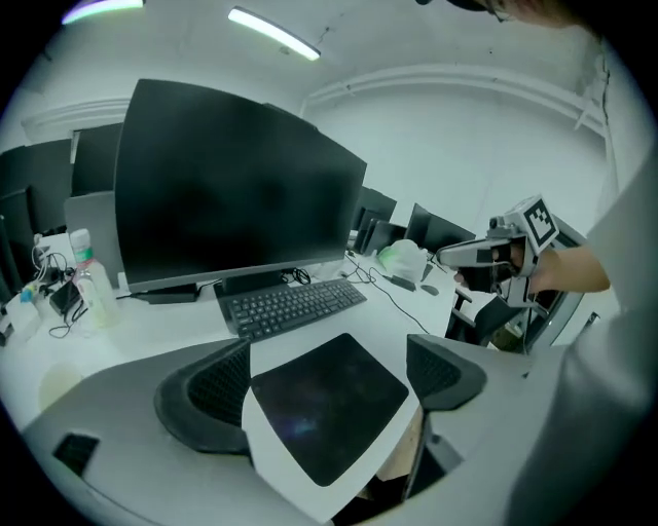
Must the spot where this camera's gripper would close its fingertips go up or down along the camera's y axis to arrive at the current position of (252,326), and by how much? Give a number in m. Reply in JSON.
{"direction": "down", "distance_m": 0.080}

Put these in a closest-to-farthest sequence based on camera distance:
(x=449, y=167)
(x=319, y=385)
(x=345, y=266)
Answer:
(x=319, y=385) → (x=345, y=266) → (x=449, y=167)

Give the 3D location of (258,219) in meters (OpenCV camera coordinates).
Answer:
(-0.135, -0.081, 0.271)

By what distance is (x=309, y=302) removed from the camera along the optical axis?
0.420 meters

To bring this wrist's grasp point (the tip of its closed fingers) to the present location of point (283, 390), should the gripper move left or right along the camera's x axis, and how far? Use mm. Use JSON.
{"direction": "left", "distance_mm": 88}

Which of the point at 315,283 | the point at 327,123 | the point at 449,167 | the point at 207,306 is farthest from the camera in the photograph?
the point at 327,123

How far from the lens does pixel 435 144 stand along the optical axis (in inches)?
53.39

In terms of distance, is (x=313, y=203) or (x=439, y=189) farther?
(x=439, y=189)

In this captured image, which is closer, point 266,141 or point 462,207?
point 266,141

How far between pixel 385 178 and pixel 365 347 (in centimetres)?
212.9

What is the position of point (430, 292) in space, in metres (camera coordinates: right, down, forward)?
(0.559, 0.167, 0.771)

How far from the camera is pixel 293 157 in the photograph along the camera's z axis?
263mm

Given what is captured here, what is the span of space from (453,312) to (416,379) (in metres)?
1.029

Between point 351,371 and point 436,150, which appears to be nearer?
point 351,371

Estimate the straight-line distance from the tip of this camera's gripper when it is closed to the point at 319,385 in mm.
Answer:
218

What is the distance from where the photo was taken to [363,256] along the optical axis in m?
1.001

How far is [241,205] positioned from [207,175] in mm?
75

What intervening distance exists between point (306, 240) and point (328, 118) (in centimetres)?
325.6

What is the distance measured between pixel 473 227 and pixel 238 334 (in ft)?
6.722

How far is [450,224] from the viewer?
124.6cm

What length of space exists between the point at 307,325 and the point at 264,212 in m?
0.283

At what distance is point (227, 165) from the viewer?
0.635 feet

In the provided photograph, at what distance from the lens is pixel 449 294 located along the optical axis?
843 millimetres

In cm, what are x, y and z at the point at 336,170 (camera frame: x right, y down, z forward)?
(1.6, -22.9, 34.8)

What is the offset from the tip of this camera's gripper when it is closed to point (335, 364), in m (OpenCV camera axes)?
(0.003, 0.161, 0.181)

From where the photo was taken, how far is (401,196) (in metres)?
1.771

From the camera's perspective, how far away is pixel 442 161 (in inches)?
53.45
